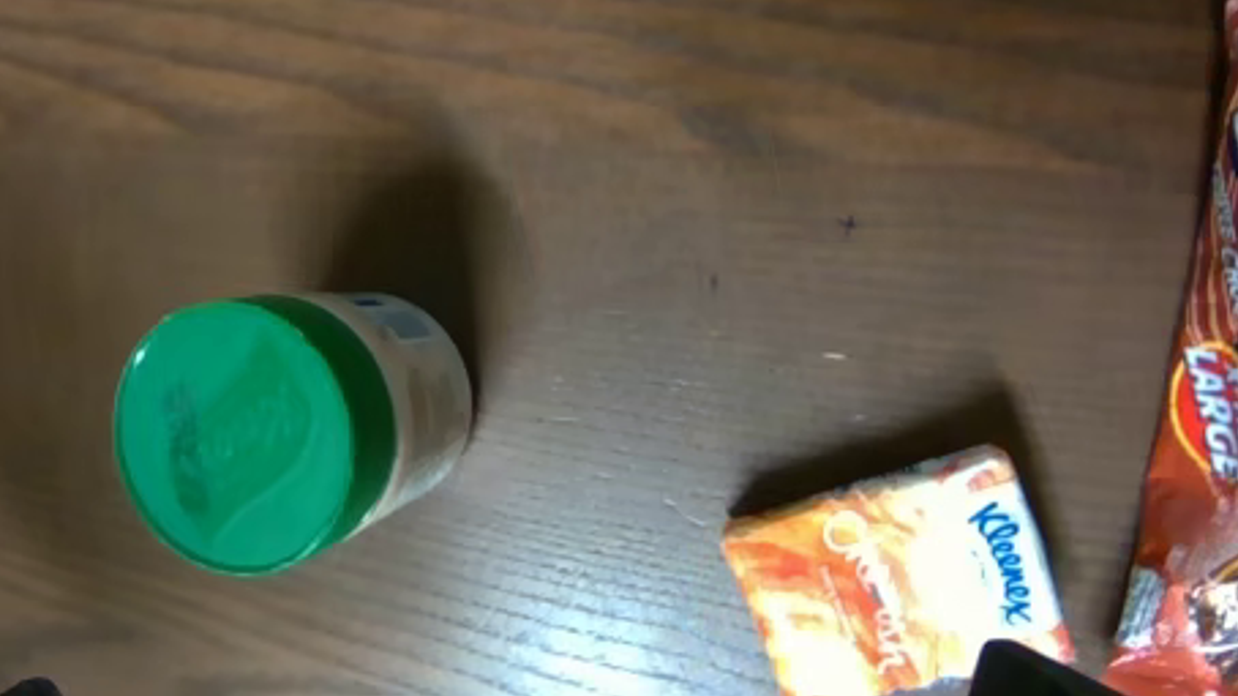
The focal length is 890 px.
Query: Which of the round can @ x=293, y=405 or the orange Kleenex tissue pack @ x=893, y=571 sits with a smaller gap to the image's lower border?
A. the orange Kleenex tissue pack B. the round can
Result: A. the orange Kleenex tissue pack
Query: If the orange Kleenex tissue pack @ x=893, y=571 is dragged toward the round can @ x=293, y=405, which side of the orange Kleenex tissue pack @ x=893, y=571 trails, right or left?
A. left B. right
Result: B. right
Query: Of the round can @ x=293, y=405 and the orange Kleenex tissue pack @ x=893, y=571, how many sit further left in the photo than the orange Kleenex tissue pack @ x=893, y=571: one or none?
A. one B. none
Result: A. one
